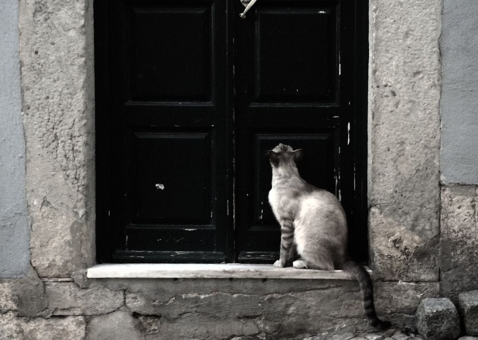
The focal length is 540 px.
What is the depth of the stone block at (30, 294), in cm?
376.8
